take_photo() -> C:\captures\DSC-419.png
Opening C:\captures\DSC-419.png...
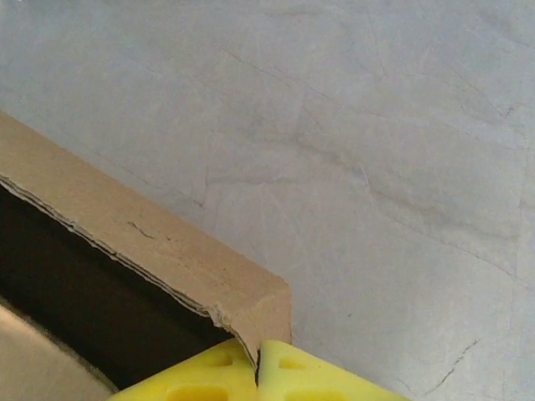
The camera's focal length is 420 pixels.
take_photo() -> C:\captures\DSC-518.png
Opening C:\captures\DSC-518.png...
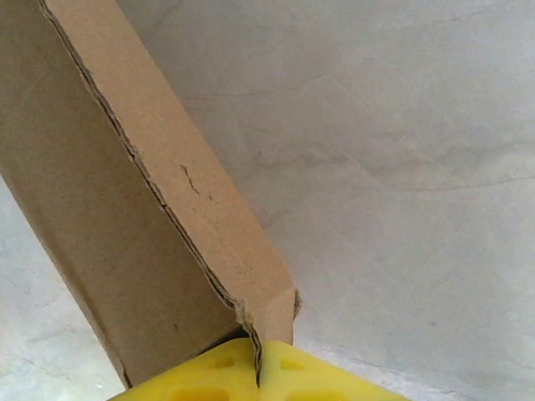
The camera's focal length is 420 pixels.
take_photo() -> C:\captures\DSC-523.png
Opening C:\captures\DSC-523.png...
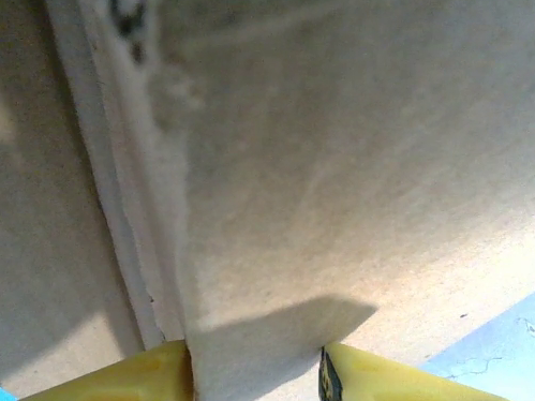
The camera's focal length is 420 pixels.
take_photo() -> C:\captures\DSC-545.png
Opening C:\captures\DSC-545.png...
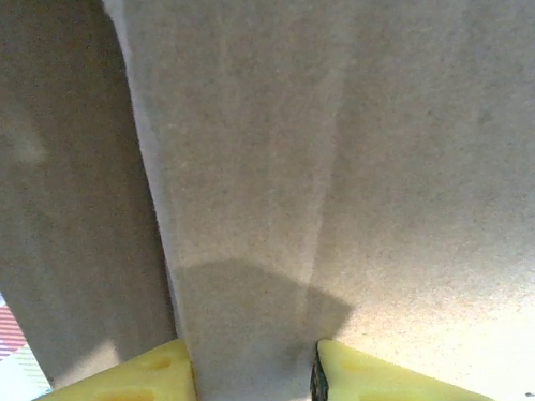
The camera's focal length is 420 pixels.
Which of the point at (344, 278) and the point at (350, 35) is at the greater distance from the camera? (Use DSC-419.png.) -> point at (350, 35)
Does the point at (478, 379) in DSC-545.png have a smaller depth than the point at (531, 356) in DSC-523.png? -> yes
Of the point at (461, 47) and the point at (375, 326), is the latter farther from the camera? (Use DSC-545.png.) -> yes
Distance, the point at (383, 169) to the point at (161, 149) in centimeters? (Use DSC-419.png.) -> 16.0
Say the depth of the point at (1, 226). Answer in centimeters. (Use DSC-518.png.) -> 36.3
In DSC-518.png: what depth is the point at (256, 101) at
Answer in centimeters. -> 23.7
